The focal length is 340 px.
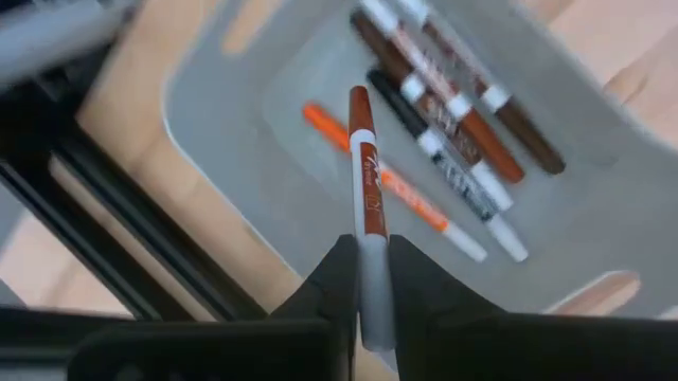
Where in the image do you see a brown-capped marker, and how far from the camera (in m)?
(364, 191), 0.107 m

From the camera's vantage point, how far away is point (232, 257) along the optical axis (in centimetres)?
25.7

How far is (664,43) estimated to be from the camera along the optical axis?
170 mm

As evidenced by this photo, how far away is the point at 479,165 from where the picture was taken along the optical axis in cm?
19.6

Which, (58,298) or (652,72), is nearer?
(652,72)

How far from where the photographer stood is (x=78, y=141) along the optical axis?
25.9cm

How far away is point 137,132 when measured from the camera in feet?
0.84

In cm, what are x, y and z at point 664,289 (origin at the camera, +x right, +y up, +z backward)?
(18.6, -5.5, -19.3)

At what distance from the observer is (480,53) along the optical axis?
7.49 inches

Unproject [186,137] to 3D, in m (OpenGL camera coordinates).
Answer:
(-0.071, 0.027, -0.164)

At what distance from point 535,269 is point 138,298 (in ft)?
0.93

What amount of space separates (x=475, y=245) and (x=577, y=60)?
0.372 ft

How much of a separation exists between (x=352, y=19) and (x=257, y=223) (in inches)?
5.04

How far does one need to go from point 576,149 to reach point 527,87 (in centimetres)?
4.4

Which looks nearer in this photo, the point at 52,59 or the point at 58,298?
the point at 52,59

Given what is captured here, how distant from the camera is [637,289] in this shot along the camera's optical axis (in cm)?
19.6

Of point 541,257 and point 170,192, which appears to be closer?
point 541,257

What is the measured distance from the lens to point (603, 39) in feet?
0.58
